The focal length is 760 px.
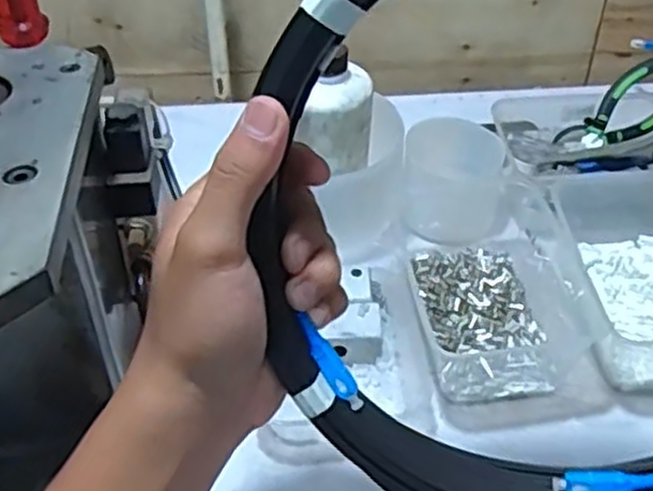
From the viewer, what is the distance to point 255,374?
308 mm

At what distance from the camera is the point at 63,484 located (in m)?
0.298

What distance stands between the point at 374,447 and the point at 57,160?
197 millimetres

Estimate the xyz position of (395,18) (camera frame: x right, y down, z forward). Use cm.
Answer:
(8.1, -26.5, 88.0)

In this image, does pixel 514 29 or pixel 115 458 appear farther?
pixel 514 29

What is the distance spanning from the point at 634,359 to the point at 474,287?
12.6cm

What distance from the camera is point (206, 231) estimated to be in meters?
0.277

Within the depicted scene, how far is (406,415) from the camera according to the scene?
0.517 m

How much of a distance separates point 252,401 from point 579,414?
292mm

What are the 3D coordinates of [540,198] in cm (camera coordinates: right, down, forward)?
(17.4, -3.8, 61.2)

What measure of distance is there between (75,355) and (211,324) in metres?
0.185

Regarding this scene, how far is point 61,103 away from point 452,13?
60.6 centimetres

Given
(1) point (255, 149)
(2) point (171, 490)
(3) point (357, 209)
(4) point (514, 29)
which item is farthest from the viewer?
(4) point (514, 29)

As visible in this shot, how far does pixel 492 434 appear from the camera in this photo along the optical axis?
1.670 ft

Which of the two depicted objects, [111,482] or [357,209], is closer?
[111,482]

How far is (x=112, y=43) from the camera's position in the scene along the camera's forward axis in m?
0.874

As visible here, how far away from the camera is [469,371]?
0.529 metres

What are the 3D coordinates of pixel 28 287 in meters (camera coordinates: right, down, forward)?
(-0.118, 0.017, 0.303)

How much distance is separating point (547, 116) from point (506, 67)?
0.281 metres

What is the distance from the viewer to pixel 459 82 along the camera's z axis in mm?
954

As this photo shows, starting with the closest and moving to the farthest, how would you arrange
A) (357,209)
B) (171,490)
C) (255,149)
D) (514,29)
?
(255,149), (171,490), (357,209), (514,29)

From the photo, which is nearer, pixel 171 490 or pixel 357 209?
pixel 171 490

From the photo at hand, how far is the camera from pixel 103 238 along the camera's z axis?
464 millimetres
